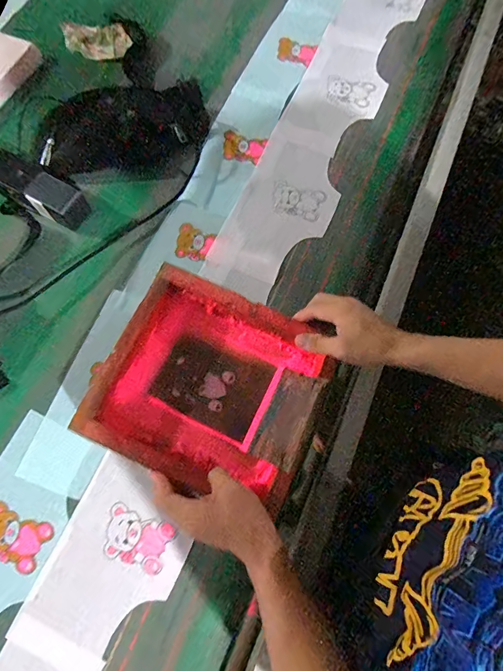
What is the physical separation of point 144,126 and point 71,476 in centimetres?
55.7

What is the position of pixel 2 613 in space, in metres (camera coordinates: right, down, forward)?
(-0.298, 0.333, 0.464)

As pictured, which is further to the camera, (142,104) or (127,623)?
(142,104)

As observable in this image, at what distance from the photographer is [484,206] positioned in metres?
0.765

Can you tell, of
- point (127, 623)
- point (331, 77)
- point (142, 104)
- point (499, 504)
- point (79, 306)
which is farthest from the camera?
point (331, 77)

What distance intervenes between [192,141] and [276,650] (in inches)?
27.36

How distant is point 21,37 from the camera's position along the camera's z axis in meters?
0.721

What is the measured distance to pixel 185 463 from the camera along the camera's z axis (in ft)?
1.565

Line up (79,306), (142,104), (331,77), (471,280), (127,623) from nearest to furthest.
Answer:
(127,623) → (79,306) → (142,104) → (331,77) → (471,280)

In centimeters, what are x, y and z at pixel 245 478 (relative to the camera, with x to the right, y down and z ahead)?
(-0.7, 18.0, 48.7)

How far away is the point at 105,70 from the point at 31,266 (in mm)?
406

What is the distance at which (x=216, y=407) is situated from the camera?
513 mm

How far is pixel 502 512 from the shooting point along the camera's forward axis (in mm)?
306

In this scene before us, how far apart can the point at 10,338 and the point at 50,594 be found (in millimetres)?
338

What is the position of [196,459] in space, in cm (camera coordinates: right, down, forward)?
(-6.9, 15.4, 48.3)

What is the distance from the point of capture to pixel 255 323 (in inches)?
20.55

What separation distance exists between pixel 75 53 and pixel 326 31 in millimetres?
479

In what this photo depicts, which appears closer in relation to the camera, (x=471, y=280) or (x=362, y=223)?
(x=362, y=223)

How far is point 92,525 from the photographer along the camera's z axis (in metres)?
0.493

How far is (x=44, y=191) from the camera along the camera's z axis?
59.3cm

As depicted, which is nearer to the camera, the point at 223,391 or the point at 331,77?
the point at 223,391

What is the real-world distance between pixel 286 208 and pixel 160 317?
28.1 cm

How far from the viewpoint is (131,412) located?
0.477 meters
